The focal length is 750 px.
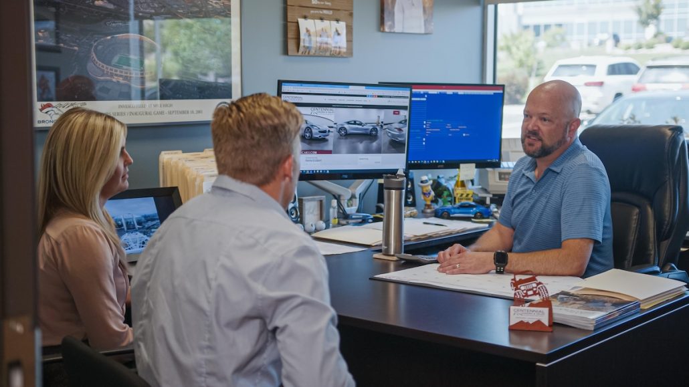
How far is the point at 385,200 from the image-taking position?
245 centimetres

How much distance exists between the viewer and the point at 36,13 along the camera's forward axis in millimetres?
2451

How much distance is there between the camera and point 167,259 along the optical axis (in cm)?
144

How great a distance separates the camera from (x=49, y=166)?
1.92 meters

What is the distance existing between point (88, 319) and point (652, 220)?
196cm

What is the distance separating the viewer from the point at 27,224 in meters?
0.53

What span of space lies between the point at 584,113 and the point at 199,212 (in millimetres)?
3190

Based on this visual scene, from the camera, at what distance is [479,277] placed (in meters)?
2.14

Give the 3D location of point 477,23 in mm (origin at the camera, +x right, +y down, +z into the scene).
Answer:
(763, -976, 4281)

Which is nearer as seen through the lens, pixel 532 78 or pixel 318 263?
pixel 318 263

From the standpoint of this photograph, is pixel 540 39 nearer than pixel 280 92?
No

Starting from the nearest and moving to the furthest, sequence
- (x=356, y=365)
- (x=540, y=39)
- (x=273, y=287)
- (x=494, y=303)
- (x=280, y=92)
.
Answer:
1. (x=273, y=287)
2. (x=494, y=303)
3. (x=356, y=365)
4. (x=280, y=92)
5. (x=540, y=39)

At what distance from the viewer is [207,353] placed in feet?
4.42

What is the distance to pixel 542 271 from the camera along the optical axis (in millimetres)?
2191

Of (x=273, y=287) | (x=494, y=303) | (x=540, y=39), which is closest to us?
(x=273, y=287)

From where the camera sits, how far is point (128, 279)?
2.21 metres

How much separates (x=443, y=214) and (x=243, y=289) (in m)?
2.05

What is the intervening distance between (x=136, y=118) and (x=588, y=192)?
5.31ft

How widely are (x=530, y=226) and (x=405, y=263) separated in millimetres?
493

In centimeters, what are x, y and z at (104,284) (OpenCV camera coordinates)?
(-59, 22, 184)

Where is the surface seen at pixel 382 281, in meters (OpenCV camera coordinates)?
(0.11, 0.25, 2.13)

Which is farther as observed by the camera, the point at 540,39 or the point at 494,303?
the point at 540,39

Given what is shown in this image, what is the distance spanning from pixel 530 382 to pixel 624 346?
24 cm
